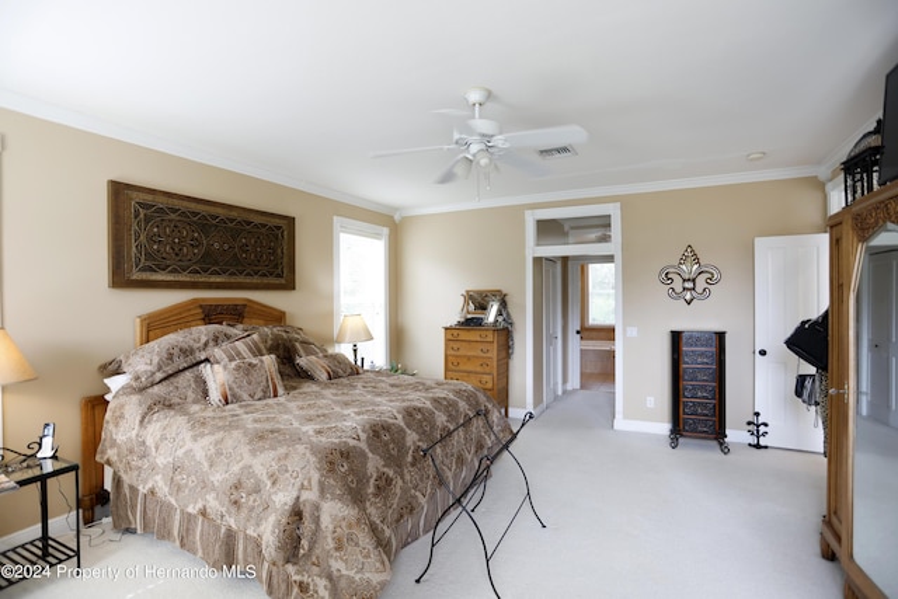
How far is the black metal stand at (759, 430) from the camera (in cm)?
452.7
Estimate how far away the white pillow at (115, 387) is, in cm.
302.9
